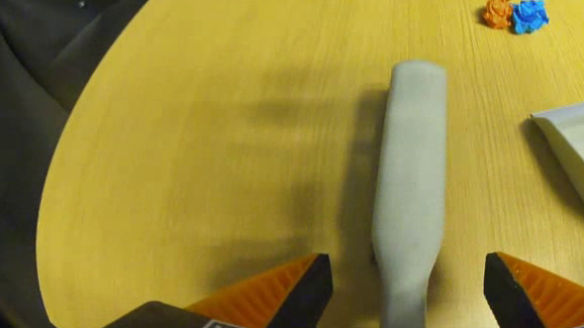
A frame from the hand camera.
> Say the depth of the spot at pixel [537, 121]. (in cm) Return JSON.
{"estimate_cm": 18.5}
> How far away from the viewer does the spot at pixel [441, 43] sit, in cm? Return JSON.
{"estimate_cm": 24.3}
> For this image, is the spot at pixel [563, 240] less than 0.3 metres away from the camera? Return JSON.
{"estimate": true}
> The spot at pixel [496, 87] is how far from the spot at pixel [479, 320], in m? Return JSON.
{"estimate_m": 0.203}
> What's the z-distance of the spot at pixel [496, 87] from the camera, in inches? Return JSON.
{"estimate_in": 8.4}
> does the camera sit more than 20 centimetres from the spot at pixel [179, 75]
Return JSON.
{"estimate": true}
